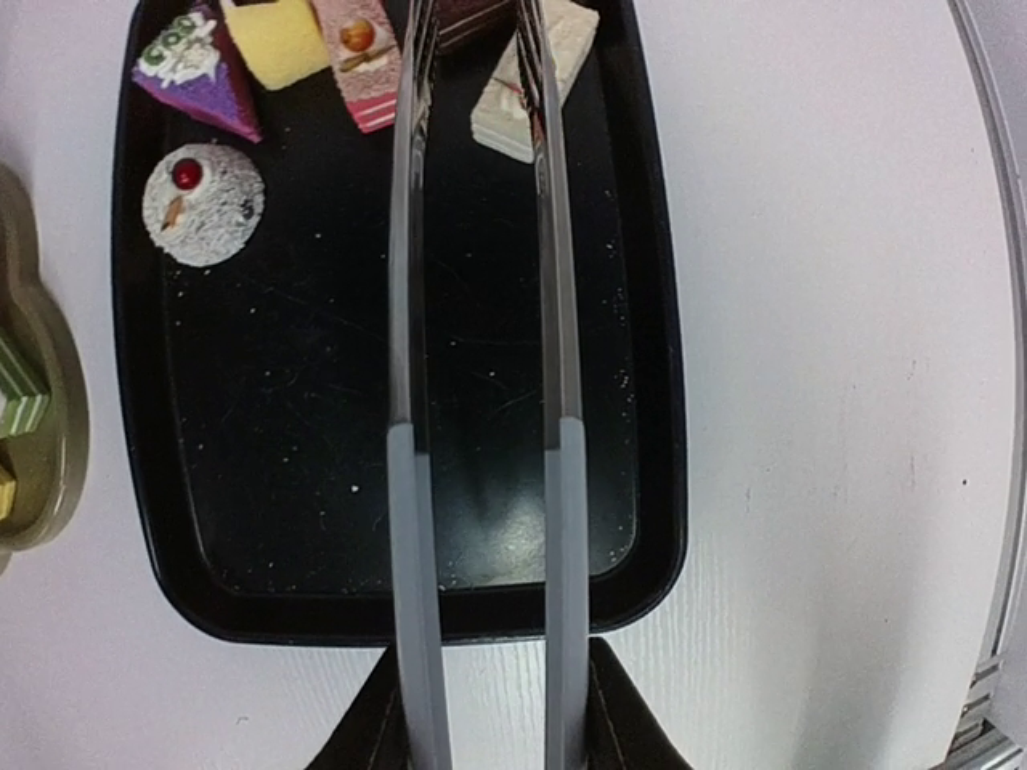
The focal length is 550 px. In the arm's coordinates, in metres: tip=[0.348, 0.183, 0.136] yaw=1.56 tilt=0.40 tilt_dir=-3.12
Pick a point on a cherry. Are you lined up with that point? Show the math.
Cherry: at (186, 175)
Where the gripper would land: (504, 489)
Error right in the image ≈ -0.123 m
Error up in the image ≈ 0.134 m
Image right, in the arm's axes = (cos(yaw), sin(yaw)) = (cos(1.56), sin(1.56)) = (0.011, 1.000)
Image up, in the arm's axes = (-sin(yaw), cos(yaw)) = (-1.000, 0.011)
Move = error right * image right + error up * image up = -0.123 * (0.011, 1.000) + 0.134 * (-1.000, 0.011) = (-0.135, -0.122) m
New position = tip + move = (0.348, 0.183) + (-0.135, -0.122) = (0.213, 0.061) m
Length of the move = sqrt((-0.135)^2 + (-0.122)^2) = 0.182 m
Lined up (within 0.02 m)? 0.182 >= 0.02, so no
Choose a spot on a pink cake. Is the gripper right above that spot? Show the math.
Pink cake: at (190, 68)
Where the gripper would land: (504, 489)
Error right in the image ≈ -0.130 m
Error up in the image ≈ 0.186 m
Image right, in the arm's axes = (cos(yaw), sin(yaw)) = (cos(1.56), sin(1.56)) = (0.011, 1.000)
Image up, in the arm's axes = (-sin(yaw), cos(yaw)) = (-1.000, 0.011)
Move = error right * image right + error up * image up = -0.130 * (0.011, 1.000) + 0.186 * (-1.000, 0.011) = (-0.187, -0.128) m
New position = tip + move = (0.348, 0.183) + (-0.187, -0.128) = (0.161, 0.055) m
Length of the move = sqrt((-0.187)^2 + (-0.128)^2) = 0.227 m
Lined up (within 0.02 m)? 0.227 >= 0.02, so no
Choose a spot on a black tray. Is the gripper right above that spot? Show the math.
Black tray: at (254, 356)
Where the gripper would land: (504, 489)
Error right in the image ≈ -0.110 m
Error up in the image ≈ 0.060 m
Image right, in the arm's axes = (cos(yaw), sin(yaw)) = (cos(1.56), sin(1.56)) = (0.011, 1.000)
Image up, in the arm's axes = (-sin(yaw), cos(yaw)) = (-1.000, 0.011)
Move = error right * image right + error up * image up = -0.110 * (0.011, 1.000) + 0.060 * (-1.000, 0.011) = (-0.061, -0.109) m
New position = tip + move = (0.348, 0.183) + (-0.061, -0.109) = (0.287, 0.074) m
Length of the move = sqrt((-0.061)^2 + (-0.109)^2) = 0.125 m
Lined up (within 0.02 m)? 0.125 >= 0.02, so no
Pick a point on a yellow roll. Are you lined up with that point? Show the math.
Yellow roll: at (276, 36)
Where the gripper would land: (504, 489)
Error right in the image ≈ -0.088 m
Error up in the image ≈ 0.191 m
Image right, in the arm's axes = (cos(yaw), sin(yaw)) = (cos(1.56), sin(1.56)) = (0.011, 1.000)
Image up, in the arm's axes = (-sin(yaw), cos(yaw)) = (-1.000, 0.011)
Move = error right * image right + error up * image up = -0.088 * (0.011, 1.000) + 0.191 * (-1.000, 0.011) = (-0.192, -0.086) m
New position = tip + move = (0.348, 0.183) + (-0.192, -0.086) = (0.156, 0.097) m
Length of the move = sqrt((-0.192)^2 + (-0.086)^2) = 0.210 m
Lined up (within 0.02 m)? 0.210 >= 0.02, so no
